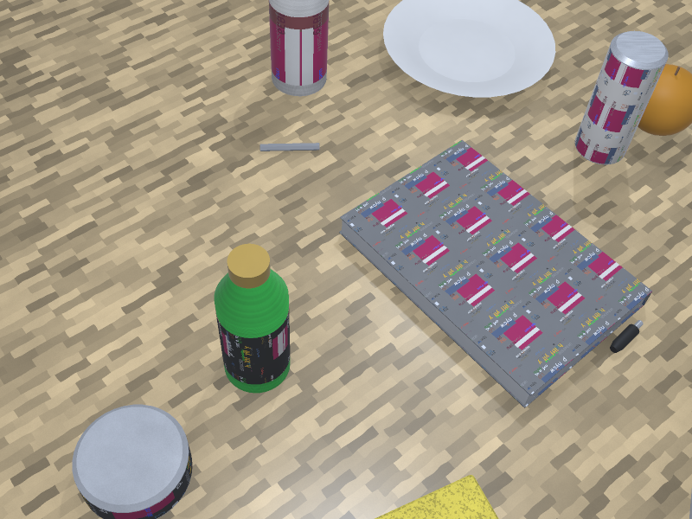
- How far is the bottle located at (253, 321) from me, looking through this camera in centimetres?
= 60.5
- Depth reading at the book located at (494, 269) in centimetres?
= 74.6
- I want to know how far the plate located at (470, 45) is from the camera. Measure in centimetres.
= 96.0
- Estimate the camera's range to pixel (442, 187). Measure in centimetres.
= 80.2
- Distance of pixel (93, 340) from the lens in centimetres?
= 71.2
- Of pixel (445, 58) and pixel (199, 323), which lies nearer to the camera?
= pixel (199, 323)
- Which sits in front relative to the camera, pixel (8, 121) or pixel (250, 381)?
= pixel (250, 381)
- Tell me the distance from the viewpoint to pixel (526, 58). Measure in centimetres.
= 94.3
